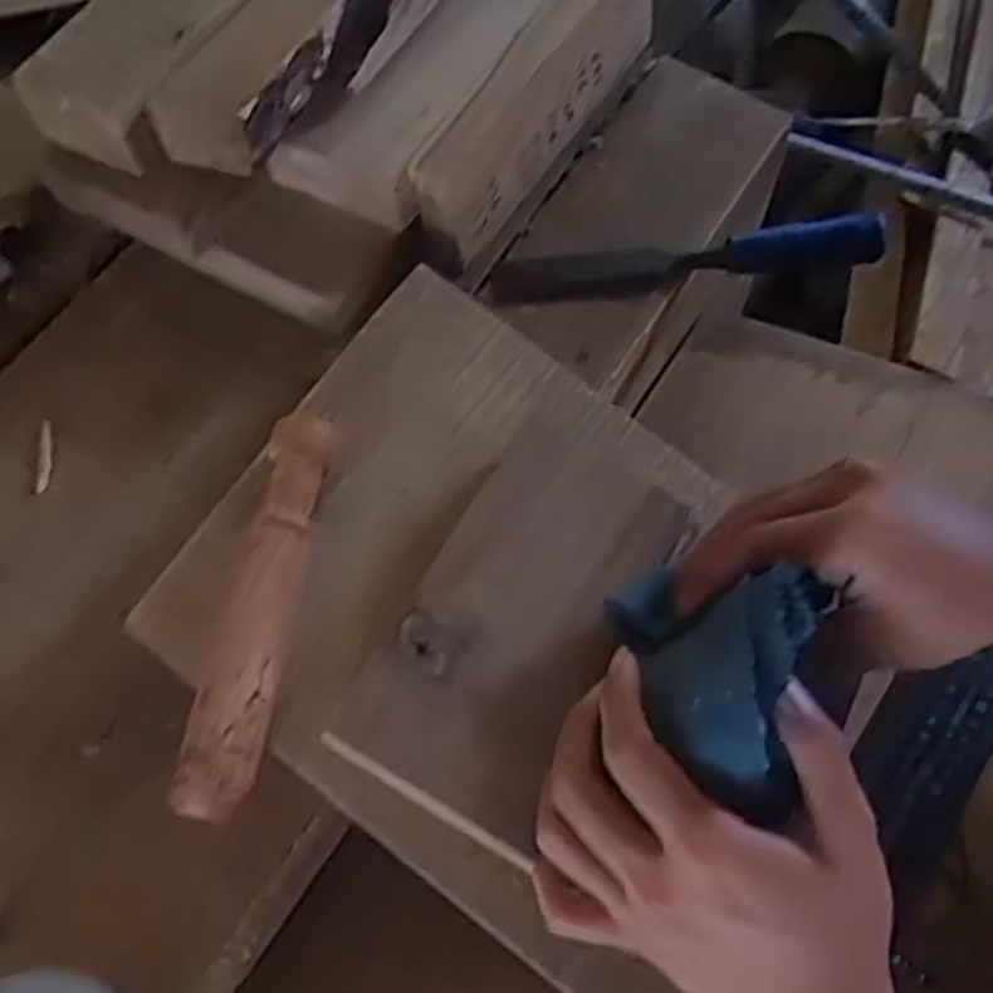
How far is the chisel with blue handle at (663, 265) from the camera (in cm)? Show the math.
Edges: (488, 291), (884, 235)
True span ~ 22.3 cm
Span in the image = sqrt((884 - 488)**2 + (291 - 235)**2) = 400 px
Focal length ~ 990 px
Depth = focal length * true span / span in the image = 990 * 22.3 / 400 = 55.2 cm
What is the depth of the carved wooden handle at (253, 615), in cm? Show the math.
Edges: (312, 415), (203, 820)
True span ~ 18.1 cm
Span in the image = sqrt((312 - 203)**2 + (820 - 415)**2) = 419 px
Depth = focal length * true span / span in the image = 990 * 18.1 / 419 = 42.8 cm
